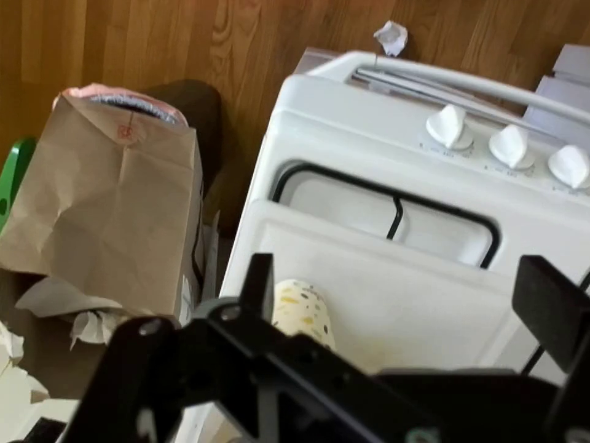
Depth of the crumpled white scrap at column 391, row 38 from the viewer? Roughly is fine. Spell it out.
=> one hundred thirty-three centimetres
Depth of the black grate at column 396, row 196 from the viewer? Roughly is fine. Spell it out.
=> forty-four centimetres
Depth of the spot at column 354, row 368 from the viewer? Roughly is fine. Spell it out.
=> nine centimetres
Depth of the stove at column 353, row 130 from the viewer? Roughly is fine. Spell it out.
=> forty-five centimetres
